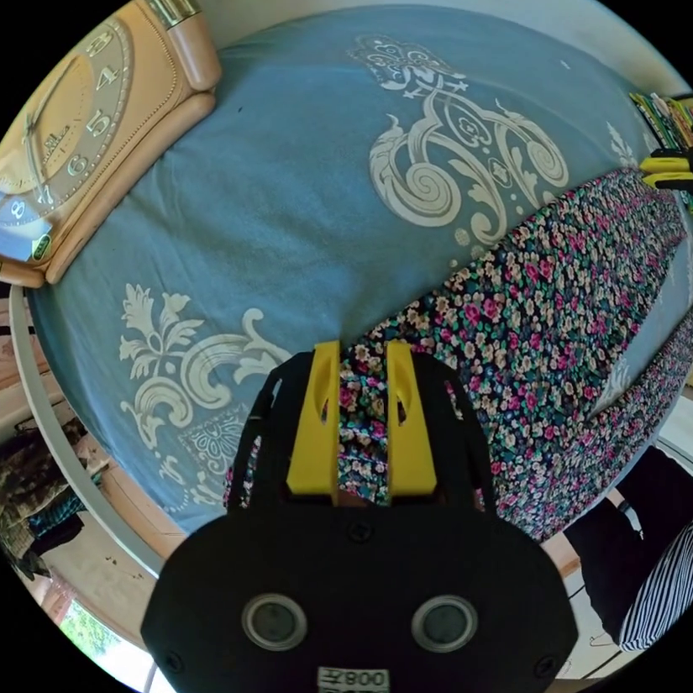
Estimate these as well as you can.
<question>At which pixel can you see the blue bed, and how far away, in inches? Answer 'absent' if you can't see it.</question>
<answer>[290, 220], 8.3 inches</answer>
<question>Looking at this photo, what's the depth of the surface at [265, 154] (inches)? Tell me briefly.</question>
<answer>Somewhere near 7.8 inches.</answer>
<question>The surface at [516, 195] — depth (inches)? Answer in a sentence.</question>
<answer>The camera is 8.2 inches from the surface at [516, 195].</answer>
